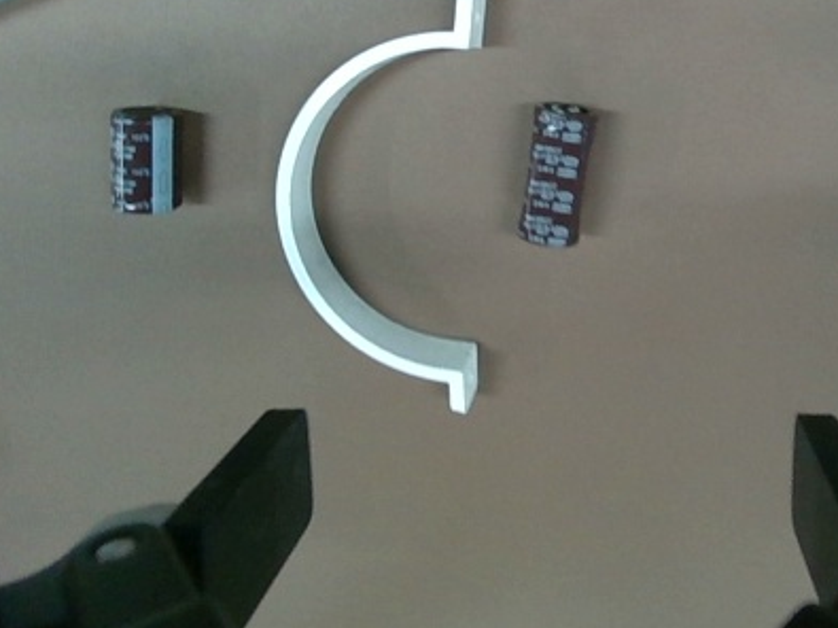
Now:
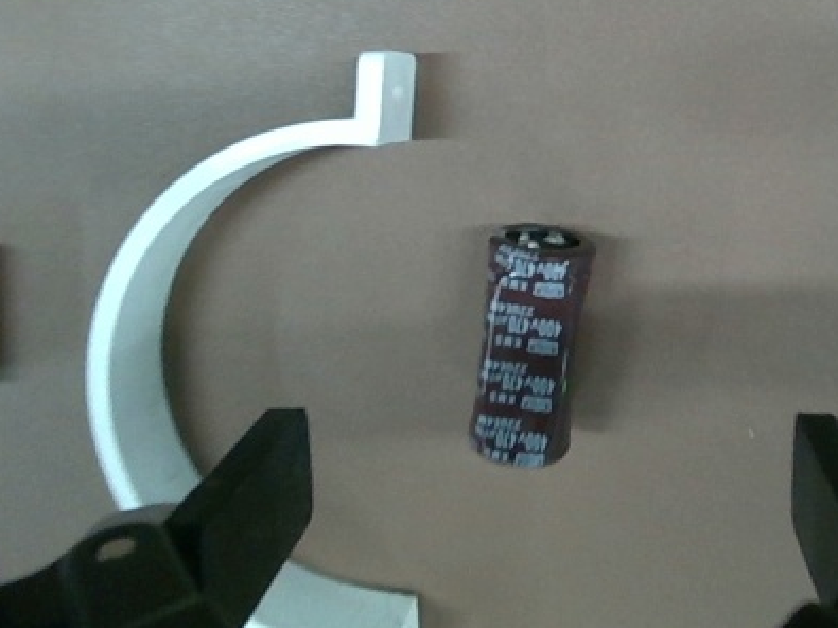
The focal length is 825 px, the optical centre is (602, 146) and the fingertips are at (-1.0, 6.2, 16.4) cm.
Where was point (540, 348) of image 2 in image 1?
[565, 173]
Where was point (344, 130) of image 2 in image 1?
[444, 39]
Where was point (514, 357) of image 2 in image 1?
[548, 179]
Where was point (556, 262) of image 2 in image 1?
[576, 121]
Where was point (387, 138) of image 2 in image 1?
[471, 45]
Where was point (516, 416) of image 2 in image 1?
[549, 216]
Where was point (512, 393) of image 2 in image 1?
[547, 201]
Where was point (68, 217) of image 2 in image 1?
[251, 95]
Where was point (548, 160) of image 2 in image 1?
[570, 63]
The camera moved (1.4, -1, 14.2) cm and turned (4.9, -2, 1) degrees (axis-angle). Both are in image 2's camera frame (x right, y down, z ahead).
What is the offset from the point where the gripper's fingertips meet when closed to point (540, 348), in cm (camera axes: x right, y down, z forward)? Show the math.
Same point in image 1: (565, 173)
Lens distortion: small
Without the rotation = (565, 173) rotated by (-4.9, 2, -1) degrees = (595, 244)
Shift in y = 244 - 348 = -104 px
Pixels from centre = 244 - 146 = 98 px
Depth = (focal length * move down - pixels from centre * move ahead) / shift = (825 * (-1) - 98 * 14.2) / (-104) = (-825 - 1391.6) / (-104) = -2216.6 / (-104) = 21.3 cm
Right of the camera = (x - centre x) * depth / focal length = (540 - 602) * 21.3 / 825 = -1.6 cm
Down from the camera = (y - centre y) * depth / focal length = (348 - 146) * 21.3 / 825 = 5.2 cm
Offset = (right, down, depth) - fingertips = (-1.6, 5.2, 21.3) - (-1.0, 6.2, 16.4) = (-0.6, -1.0, 4.9) cm
Would the fingertips close on that exact spot? no
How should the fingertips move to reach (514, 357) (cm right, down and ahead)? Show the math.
Same point in image 1: (548, 179)
Lens distortion: small
Without the rotation = (548, 179) rotated by (-4.9, 2, -1) degrees = (578, 251)
Shift in y = 251 - 357 = -106 px
Pixels from centre = 251 - 146 = 105 px
Depth = (focal length * move down - pixels from centre * move ahead) / shift = (825 * (-1) - 105 * 14.2) / (-106) = (-825 - 1491) / (-106) = -2316 / (-106) = 21.8 cm
Right of the camera = (x - centre x) * depth / focal length = (514 - 602) * 21.8 / 825 = -2.3 cm
Down from the camera = (y - centre y) * depth / focal length = (357 - 146) * 21.8 / 825 = 5.6 cm
Offset = (right, down, depth) - fingertips = (-2.3, 5.6, 21.8) - (-1.0, 6.2, 16.4) = (-1.3, -0.6, 5.4) cm
Would the fingertips close on that exact spot? no
